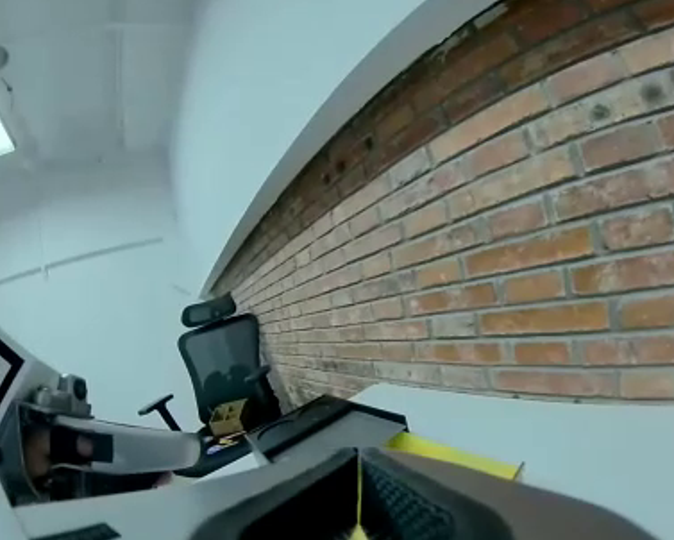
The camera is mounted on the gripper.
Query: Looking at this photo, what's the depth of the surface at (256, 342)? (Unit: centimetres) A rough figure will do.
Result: Approximately 146 cm.
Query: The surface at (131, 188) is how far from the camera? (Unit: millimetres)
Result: Approximately 2418 mm.
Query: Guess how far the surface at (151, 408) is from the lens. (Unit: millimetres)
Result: Approximately 1065 mm.
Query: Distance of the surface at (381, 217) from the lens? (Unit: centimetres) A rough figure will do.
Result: Approximately 65 cm.
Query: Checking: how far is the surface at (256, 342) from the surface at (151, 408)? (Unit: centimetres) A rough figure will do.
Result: Approximately 64 cm.
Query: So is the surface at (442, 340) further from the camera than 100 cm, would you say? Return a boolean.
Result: False
